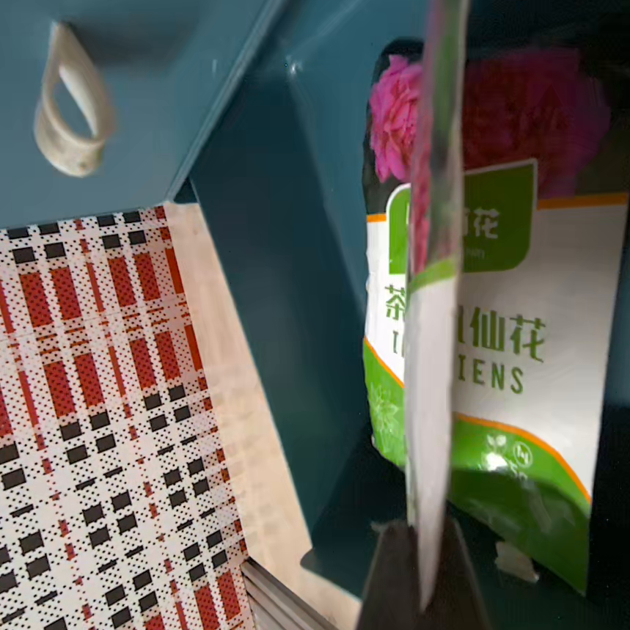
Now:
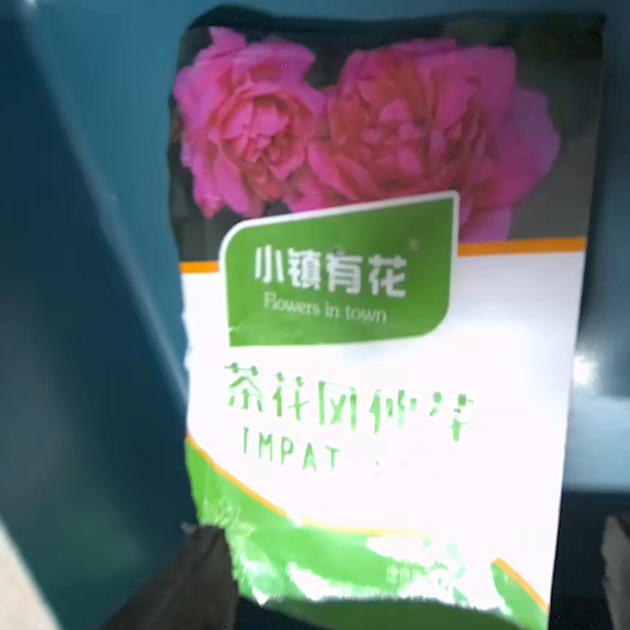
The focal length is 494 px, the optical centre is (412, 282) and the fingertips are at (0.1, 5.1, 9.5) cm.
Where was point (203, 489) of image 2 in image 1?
[371, 376]
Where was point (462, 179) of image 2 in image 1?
[540, 149]
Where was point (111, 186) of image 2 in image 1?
[330, 183]
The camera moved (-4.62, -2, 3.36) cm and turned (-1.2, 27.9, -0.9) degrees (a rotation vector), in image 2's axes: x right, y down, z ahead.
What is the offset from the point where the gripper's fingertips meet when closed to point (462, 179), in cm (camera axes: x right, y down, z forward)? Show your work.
In image 1: (540, 149)
Lens distortion: small
Without the rotation = (540, 149) rotated by (1.2, -27.9, 0.9) degrees = (297, 139)
Shift in x = 297 - 462 = -165 px
Pixels from centre = 297 - 412 = -115 px
Depth = (focal length * move right - pixels from centre * move ahead) / shift = (494 * (-4.62) - (-115) * 3.36) / (-165) = (-2282.28 - (-386.4)) / (-165) = -1895.88 / (-165) = 11.5 cm
Right of the camera ≈ 1.2 cm
Down from the camera ≈ -2.2 cm
From the fingertips = (right, down, depth) - fingertips = (1.2, -2.2, 11.5) - (0.1, 5.1, 9.5) = (1.1, -7.3, 2.0) cm
If I closed now, would that point be between the fingertips? no
